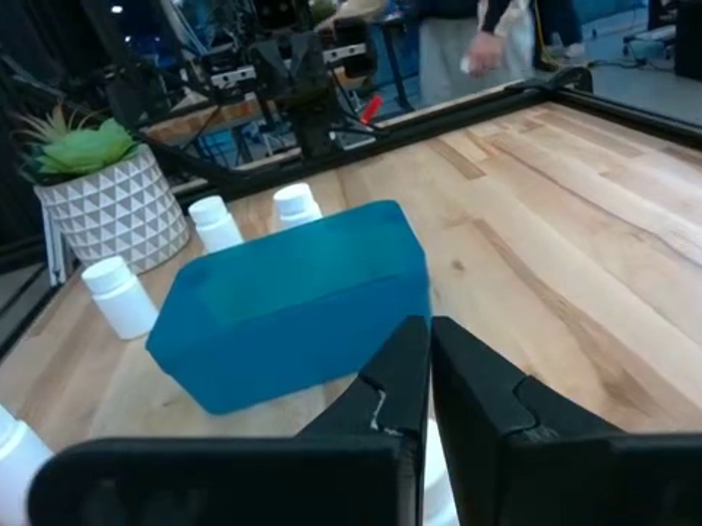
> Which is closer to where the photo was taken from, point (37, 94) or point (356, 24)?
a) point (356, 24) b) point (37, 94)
a
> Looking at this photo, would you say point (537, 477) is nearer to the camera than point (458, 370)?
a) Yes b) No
a
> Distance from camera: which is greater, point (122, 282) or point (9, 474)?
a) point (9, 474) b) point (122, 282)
b
